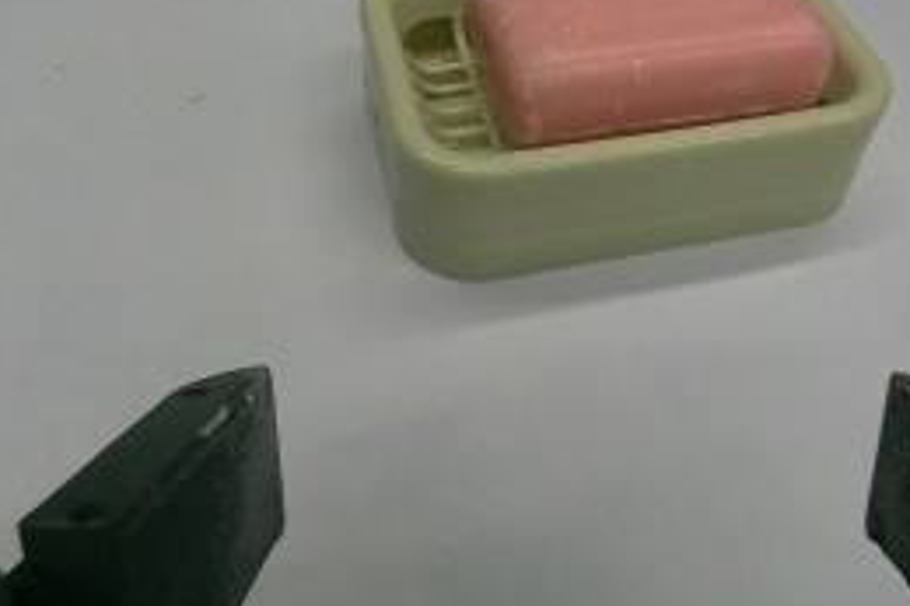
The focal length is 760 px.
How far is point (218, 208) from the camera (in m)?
0.195
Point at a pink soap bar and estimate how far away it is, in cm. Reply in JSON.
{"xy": [638, 40], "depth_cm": 16.6}
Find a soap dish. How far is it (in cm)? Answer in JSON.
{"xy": [502, 211], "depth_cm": 16.9}
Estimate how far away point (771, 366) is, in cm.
17.5
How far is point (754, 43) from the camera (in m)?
0.169
